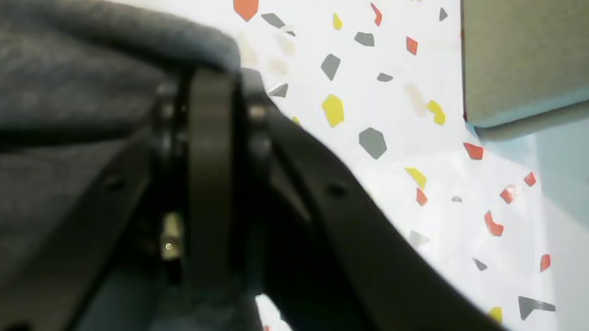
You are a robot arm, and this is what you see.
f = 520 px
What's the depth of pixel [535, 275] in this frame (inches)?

Pixel [535, 275] lies at roughly 10.7 in from the camera.

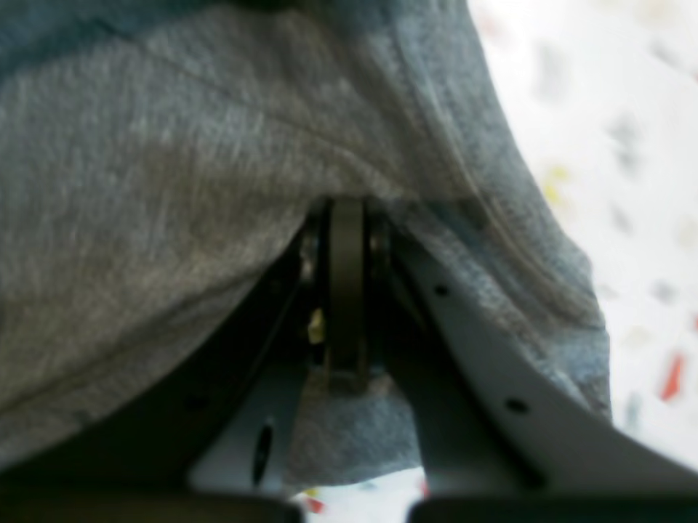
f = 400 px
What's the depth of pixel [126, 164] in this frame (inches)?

Pixel [126, 164] lies at roughly 4.3 in from the camera.

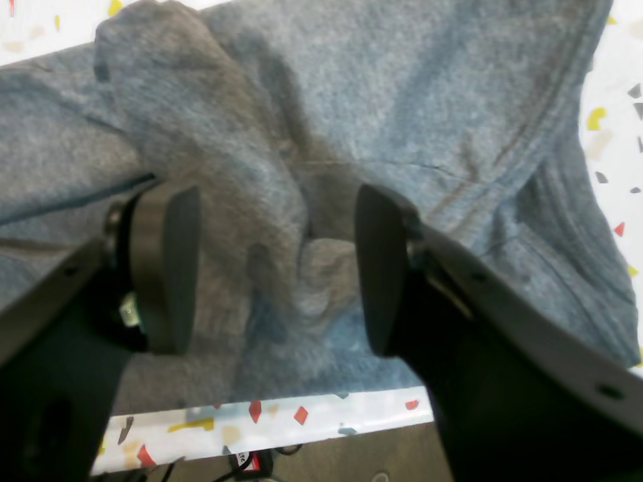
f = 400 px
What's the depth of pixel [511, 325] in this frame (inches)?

Pixel [511, 325] lies at roughly 2.7 in from the camera.

